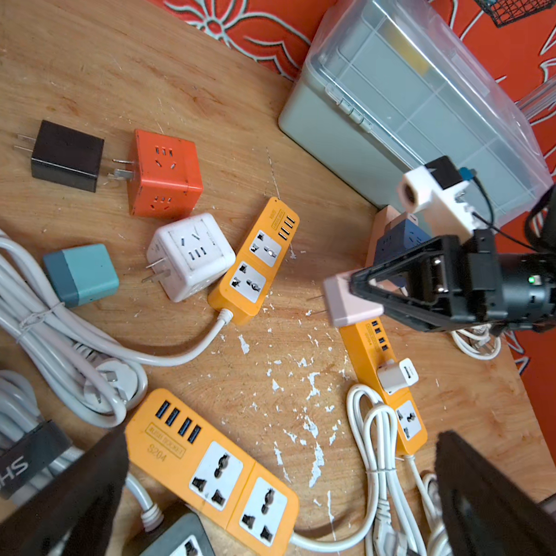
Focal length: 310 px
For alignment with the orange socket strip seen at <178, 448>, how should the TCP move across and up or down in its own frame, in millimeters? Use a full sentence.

The sideways and vertical offset from the gripper's axis to the orange socket strip seen at <178, 448> is 76 mm to the left and 132 mm down.

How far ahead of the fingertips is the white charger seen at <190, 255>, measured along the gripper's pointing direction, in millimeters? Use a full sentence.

Looking down the gripper's axis, the fingertips are behind the white charger seen at <190, 255> by 189 mm.

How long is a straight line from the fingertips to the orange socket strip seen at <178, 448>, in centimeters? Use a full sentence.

From the fingertips, the distance to the orange socket strip seen at <178, 448> comes to 17.8 cm.

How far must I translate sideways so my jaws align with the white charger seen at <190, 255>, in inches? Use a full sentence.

To line the gripper up with the white charger seen at <190, 255>, it needs to move 3.0 in to the left.

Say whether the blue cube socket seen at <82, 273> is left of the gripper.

Yes.

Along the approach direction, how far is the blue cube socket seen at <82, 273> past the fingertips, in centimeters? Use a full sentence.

In the gripper's forward direction, the gap from the tips to the blue cube socket seen at <82, 273> measures 16.2 cm.

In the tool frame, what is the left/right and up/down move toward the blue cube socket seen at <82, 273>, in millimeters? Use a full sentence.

The in-plane displacement from the gripper axis to the blue cube socket seen at <82, 273> amounts to 158 mm to the left and 28 mm down.

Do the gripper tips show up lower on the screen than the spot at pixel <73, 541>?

No.

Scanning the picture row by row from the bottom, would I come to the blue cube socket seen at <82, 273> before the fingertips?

No.

